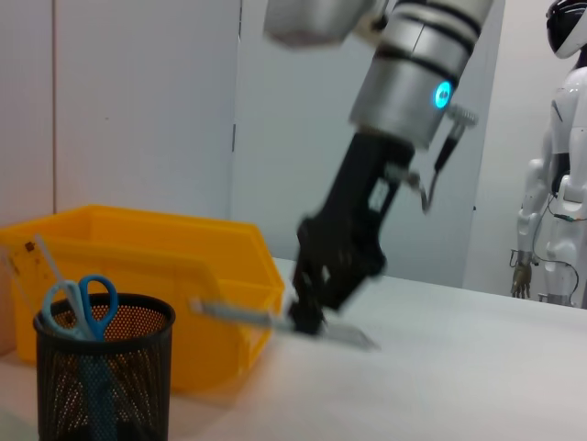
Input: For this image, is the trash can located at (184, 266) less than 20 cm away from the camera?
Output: No
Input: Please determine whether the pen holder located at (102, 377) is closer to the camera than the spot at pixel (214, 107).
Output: Yes
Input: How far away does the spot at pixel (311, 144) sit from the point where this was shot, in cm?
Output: 89.4 cm
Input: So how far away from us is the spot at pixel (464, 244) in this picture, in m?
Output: 0.899 m
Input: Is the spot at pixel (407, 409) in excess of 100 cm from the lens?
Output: No
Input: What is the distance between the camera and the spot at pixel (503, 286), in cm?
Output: 254.2 cm
